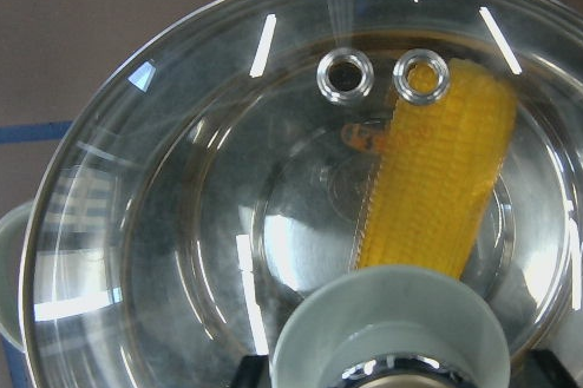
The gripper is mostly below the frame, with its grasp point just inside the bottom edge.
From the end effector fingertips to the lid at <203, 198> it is 4.6 in.
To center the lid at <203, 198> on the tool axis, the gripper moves 3.0 in left and 1.6 in up.
